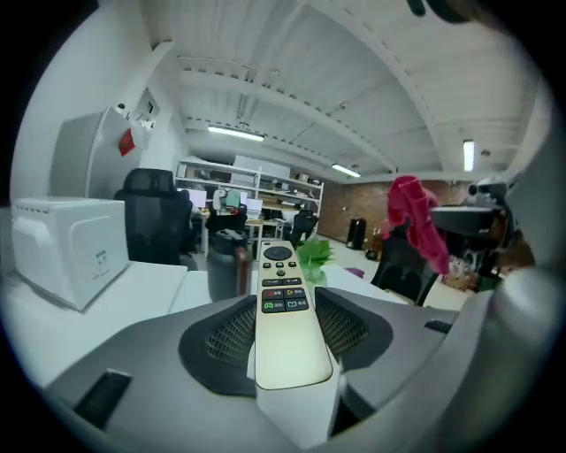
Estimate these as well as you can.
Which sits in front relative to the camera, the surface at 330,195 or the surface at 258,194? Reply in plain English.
Closer: the surface at 258,194
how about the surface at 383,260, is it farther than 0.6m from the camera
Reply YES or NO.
YES
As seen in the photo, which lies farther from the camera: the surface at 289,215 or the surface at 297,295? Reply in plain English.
The surface at 289,215, by depth.
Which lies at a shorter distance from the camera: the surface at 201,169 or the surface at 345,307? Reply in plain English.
It's the surface at 345,307.
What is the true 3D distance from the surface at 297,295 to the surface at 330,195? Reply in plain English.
Approximately 6.3m.
